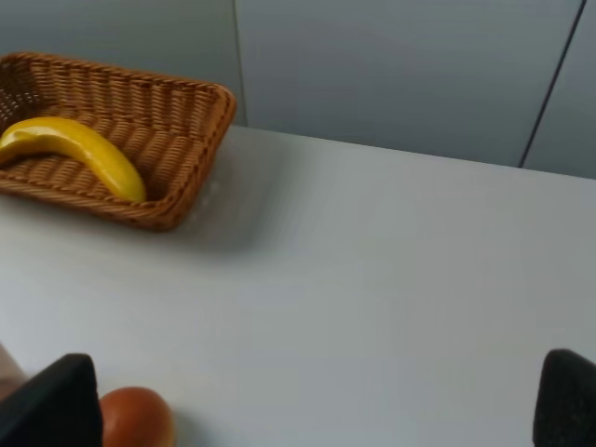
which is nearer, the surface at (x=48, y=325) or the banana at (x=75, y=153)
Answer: The surface at (x=48, y=325)
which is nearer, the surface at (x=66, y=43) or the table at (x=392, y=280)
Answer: The table at (x=392, y=280)
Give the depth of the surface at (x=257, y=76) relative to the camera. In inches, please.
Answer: Roughly 32 inches
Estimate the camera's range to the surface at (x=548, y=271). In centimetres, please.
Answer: Roughly 55 centimetres
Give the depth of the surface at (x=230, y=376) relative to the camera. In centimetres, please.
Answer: Roughly 48 centimetres
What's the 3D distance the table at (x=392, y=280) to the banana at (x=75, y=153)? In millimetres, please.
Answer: Roughly 348 millimetres
